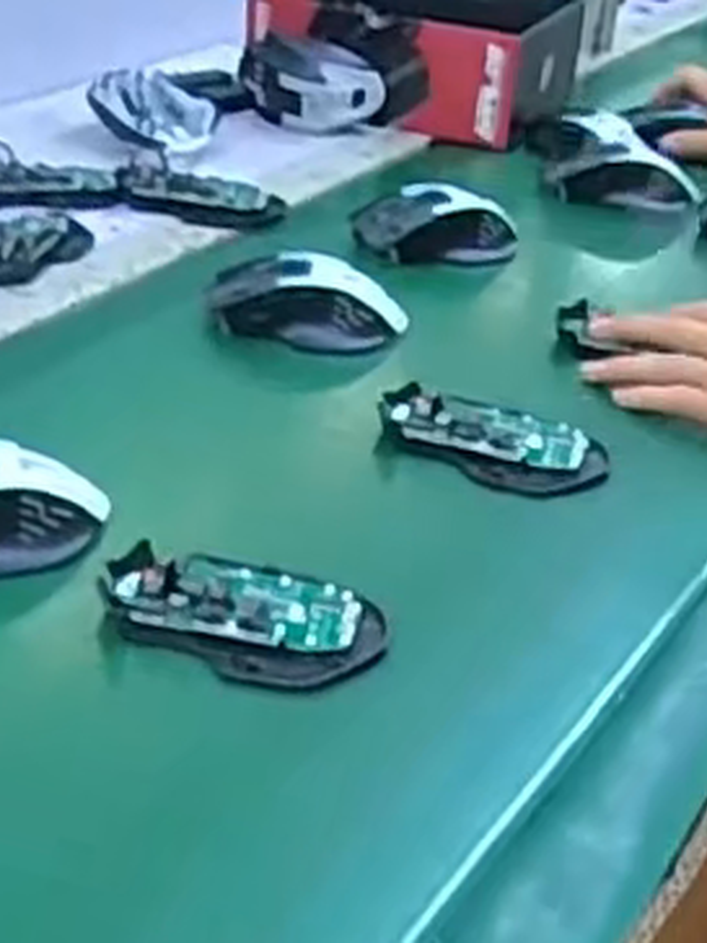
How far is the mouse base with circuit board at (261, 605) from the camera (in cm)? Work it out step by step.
Opposite edges: (98, 586), (386, 651)
Real span ≈ 12.0 cm
Span in pixels = √((386 - 98)² + (651 - 586)²) = 295 px
Focal length ≈ 1470 px
Depth = focal length · real span / span in pixels = 1470 · 12.0 / 295 = 59.8 cm
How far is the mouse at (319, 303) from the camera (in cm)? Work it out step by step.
Opposite edges: (212, 282), (408, 326)
Real span ≈ 11.6 cm
Span in pixels = √((408 - 212)² + (326 - 282)²) = 201 px
Depth = focal length · real span / span in pixels = 1470 · 11.6 / 201 = 84.8 cm
